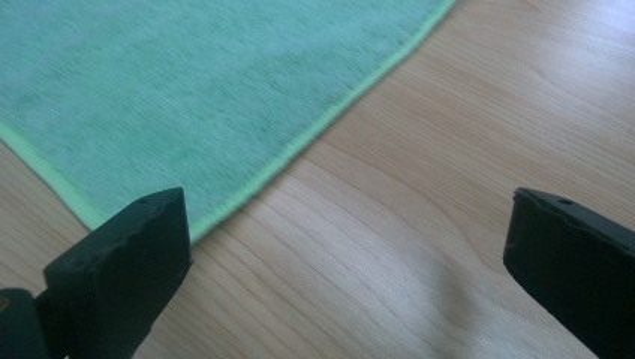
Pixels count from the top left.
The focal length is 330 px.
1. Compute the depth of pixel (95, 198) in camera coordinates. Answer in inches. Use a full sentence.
In this image, the depth of pixel (95, 198) is roughly 5.5 inches.
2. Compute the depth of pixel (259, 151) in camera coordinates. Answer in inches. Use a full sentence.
In this image, the depth of pixel (259, 151) is roughly 5.8 inches.
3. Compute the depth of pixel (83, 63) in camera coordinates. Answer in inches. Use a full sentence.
In this image, the depth of pixel (83, 63) is roughly 7.2 inches.
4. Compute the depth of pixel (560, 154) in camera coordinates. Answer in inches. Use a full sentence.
In this image, the depth of pixel (560, 154) is roughly 5.5 inches.
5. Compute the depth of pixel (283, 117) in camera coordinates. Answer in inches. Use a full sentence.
In this image, the depth of pixel (283, 117) is roughly 6.2 inches.
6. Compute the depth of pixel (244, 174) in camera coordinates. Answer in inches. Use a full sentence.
In this image, the depth of pixel (244, 174) is roughly 5.6 inches.
